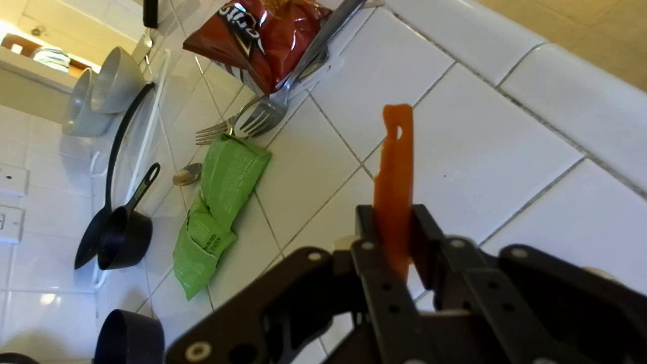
Query: What's the straight distance from point (261, 155) over to the orange-handled metal spatula at (396, 167)? Use centimeters. Reply in plain English.
Result: I get 25.2cm.
Query: Need depth of the orange-handled metal spatula at (396, 167) from the camera. Use centimeters. Reply in plain English.
Result: Its depth is about 15.7cm.
Query: Need the camera-distance difference: point (83, 85) minus point (517, 254). Use centimeters. Reply in plain English.
Result: I'd say 66.6cm.
Query: When you look at this photo, can you tell me which of the two, point (213, 178) or point (331, 100), is positioned farther away from the camera that took it? Reply in plain English.
Result: Point (213, 178) is further.
Query: What distance is point (394, 238) from the camera at? Use centimeters. Reply in plain English.
Result: 15.7cm, roughly.
Query: Depth to point (270, 264), please. Use centimeters. Reply in plain English.
Result: 35.3cm or so.
Query: How far is point (517, 254) from point (394, 238)? Use centimeters. Reply in plain English.
Result: Roughly 5.0cm.
Query: Quick check: how far is point (270, 264) from point (83, 85)? Use centimeters. Reply in plain English.
Result: 69.2cm
